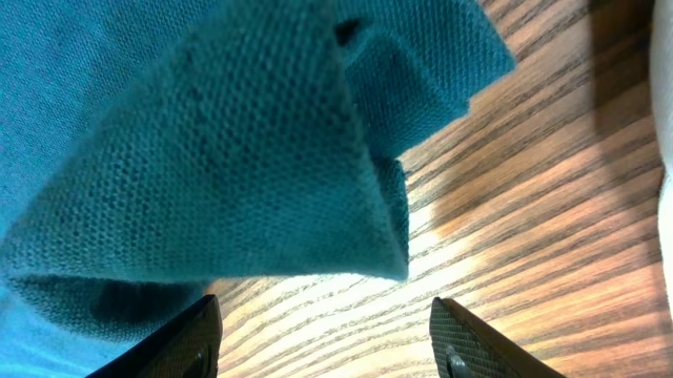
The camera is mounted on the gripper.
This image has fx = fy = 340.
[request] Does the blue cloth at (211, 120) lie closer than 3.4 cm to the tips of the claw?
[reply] Nope.
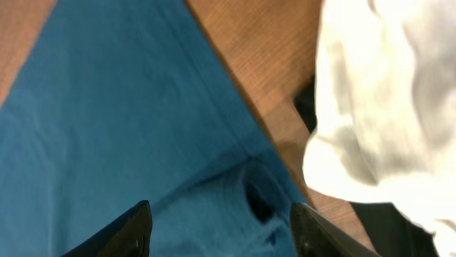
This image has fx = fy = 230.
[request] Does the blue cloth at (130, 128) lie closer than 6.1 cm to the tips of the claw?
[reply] Nope.
